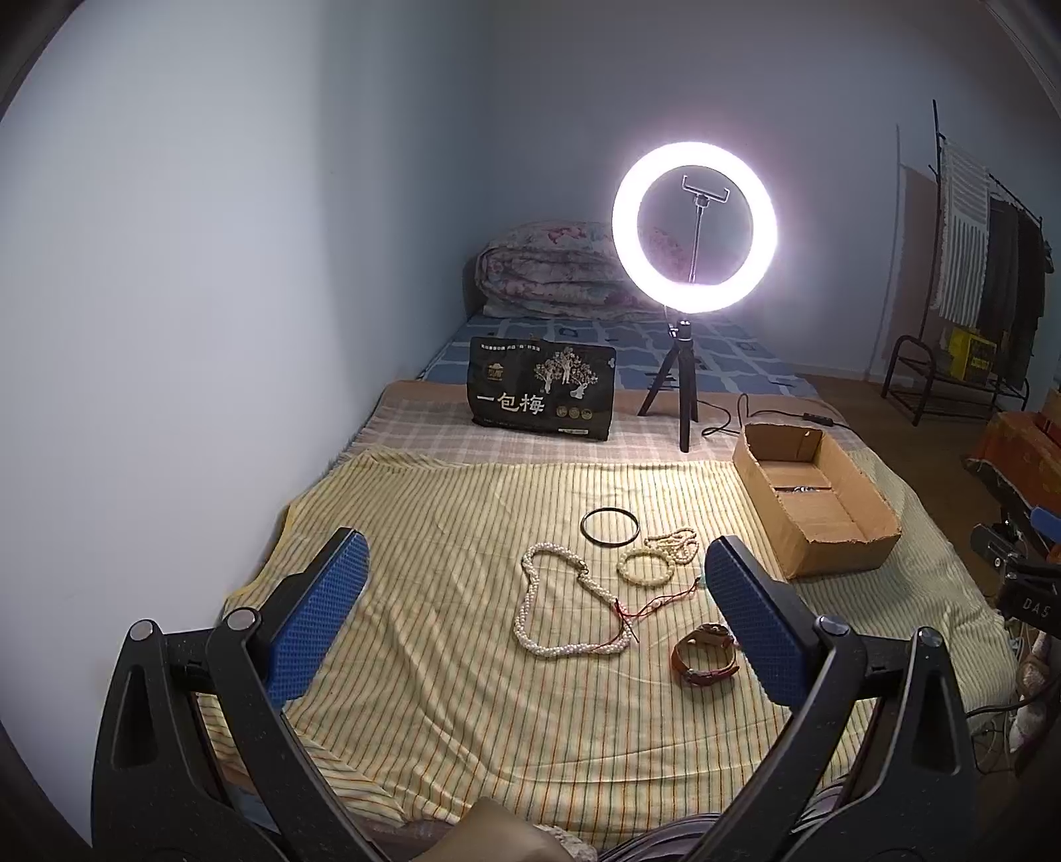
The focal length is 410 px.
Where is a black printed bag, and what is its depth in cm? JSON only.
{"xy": [524, 384], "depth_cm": 64.9}
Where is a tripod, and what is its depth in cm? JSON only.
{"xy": [680, 351], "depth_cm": 61.7}
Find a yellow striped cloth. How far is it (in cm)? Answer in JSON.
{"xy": [425, 711], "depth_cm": 26.5}
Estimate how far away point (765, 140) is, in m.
1.338
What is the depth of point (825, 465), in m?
0.528
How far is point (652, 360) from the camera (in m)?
1.040
